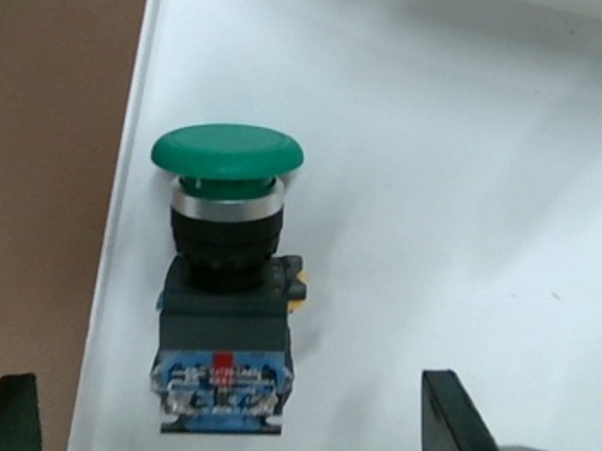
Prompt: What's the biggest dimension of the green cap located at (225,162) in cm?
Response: About 3.7cm

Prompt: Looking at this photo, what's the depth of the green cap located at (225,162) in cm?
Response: About 15.8cm

